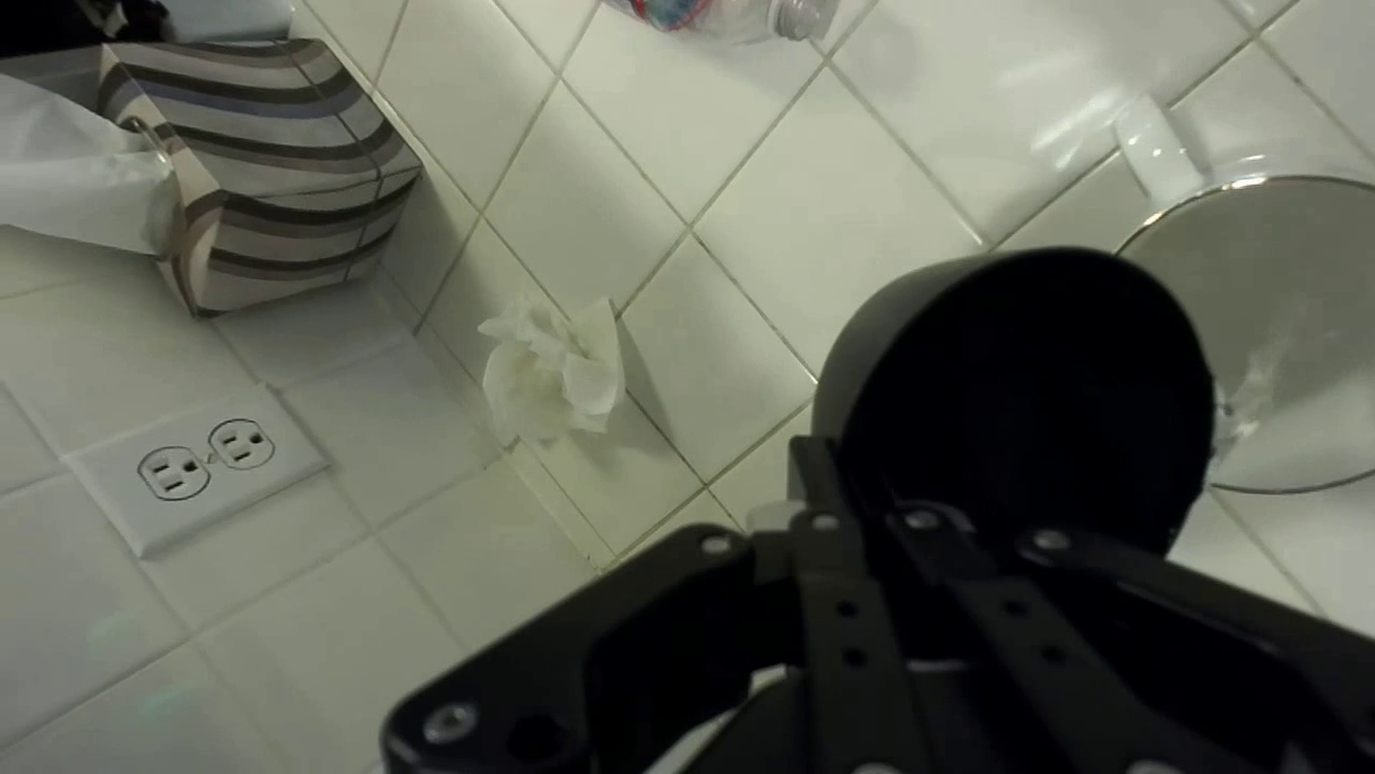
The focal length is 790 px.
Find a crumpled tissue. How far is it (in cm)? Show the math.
Location: (554, 371)
Endpoints: (483, 376), (623, 364)
Span in pixels = √((623 - 483)² + (376 - 364)²) = 141 px
True span ≈ 8.5 cm
Distance = focal length × true span / span in pixels = 790 × 8.5 / 141 = 47.6 cm
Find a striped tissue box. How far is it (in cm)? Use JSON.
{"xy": [291, 177], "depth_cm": 44.5}
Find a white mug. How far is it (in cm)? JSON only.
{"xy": [1305, 313], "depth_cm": 22.1}
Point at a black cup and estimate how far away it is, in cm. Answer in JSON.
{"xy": [1015, 410], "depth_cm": 20.6}
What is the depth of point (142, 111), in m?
0.424
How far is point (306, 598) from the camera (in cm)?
45.0
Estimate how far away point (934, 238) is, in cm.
35.6
